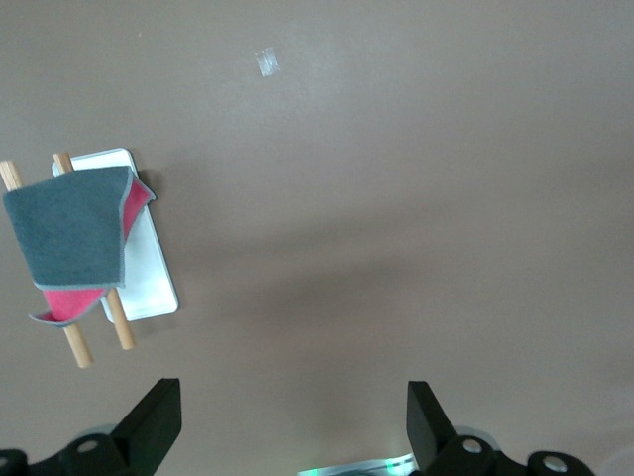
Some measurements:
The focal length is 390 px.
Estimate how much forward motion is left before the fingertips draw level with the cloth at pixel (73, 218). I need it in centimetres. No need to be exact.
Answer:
About 26 cm along the axis.
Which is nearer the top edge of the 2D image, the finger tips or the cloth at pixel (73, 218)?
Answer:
The cloth at pixel (73, 218) is closer to the top edge than the finger tips.
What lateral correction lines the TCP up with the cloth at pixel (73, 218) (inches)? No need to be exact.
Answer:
Probably 10 in to the left.
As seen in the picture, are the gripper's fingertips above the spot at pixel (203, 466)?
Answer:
Yes.
